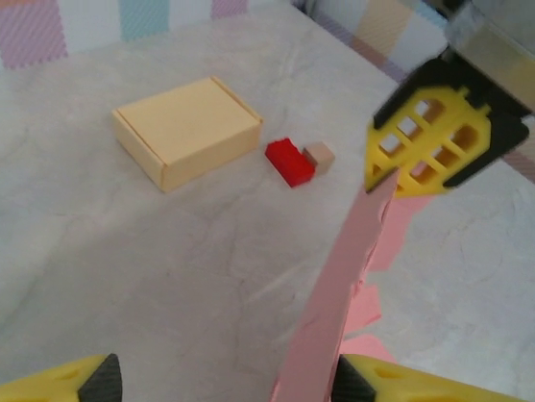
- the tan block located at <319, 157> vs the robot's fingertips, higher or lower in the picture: higher
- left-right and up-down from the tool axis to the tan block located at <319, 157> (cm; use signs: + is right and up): (12.0, -4.9)
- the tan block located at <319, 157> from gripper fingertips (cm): 41.2
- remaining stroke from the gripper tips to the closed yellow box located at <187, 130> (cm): 37.6
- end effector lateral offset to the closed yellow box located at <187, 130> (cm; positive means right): -4.0
